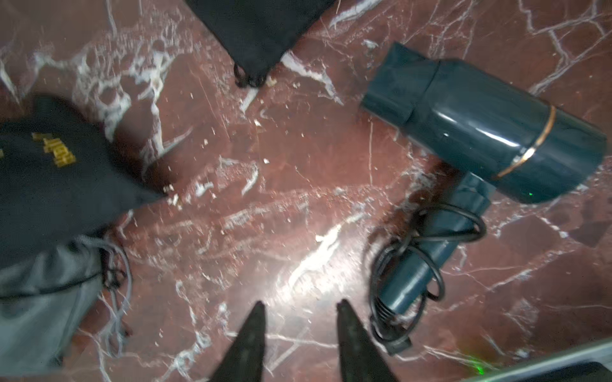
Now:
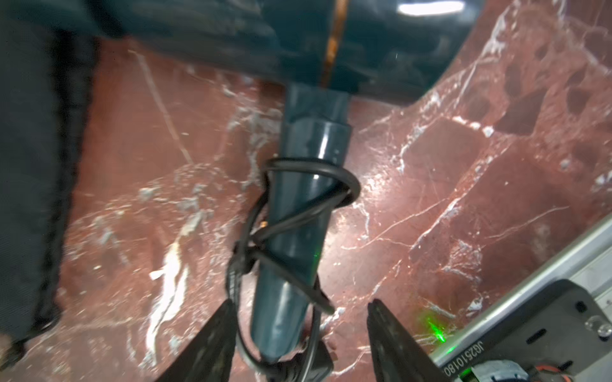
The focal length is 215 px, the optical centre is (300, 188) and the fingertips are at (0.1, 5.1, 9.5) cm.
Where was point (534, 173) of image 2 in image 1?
[590, 274]
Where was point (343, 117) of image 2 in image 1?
[489, 197]
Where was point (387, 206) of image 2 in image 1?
[480, 255]
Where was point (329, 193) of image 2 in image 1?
[468, 232]
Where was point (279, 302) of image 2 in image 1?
[414, 278]
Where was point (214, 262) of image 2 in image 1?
[357, 246]
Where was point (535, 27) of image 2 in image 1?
[610, 185]
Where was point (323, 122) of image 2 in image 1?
[479, 195]
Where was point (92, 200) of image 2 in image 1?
[308, 183]
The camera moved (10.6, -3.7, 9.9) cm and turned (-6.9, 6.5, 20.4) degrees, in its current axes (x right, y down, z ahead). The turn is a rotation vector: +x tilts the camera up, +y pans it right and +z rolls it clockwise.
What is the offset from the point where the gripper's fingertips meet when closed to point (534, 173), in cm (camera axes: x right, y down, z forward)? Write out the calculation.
In image 1: (590, 274)
Lens distortion: small, but non-square pixels can throw off triangulation
Depth: about 14.0 cm
Right of the camera = (x - centre x) * depth / focal length = (534 - 300) * 14.0 / 215 = 15.2 cm
Down from the camera = (y - centre y) * depth / focal length = (173 - 188) * 14.0 / 215 = -1.0 cm
Offset = (right, down, depth) - fingertips = (15.2, -1.0, 14.0) - (0.1, 5.1, 9.5) = (15.1, -6.1, 4.5) cm
Between the fingers? no
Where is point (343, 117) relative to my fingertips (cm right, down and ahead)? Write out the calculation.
In image 1: (489, 197)
Lens distortion: small
Without the rotation = (489, 197) rotated by (6.9, -6.5, -20.4) degrees = (441, 114)
Shift in x = 441 - 343 = 98 px
Pixels from centre = 441 - 300 = 141 px
Depth = (focal length * move right - pixels from centre * move ahead) / shift = (215 * 10.6 - 141 * 9.9) / 98 = (2279 - 1395.9) / 98 = 883.1 / 98 = 9.0 cm
Right of the camera: about 1.8 cm
Down from the camera: about -2.7 cm
Offset = (right, down, depth) - fingertips = (1.8, -2.7, 9.0) - (0.1, 5.1, 9.5) = (1.7, -7.8, -0.5) cm
Between the fingers? no
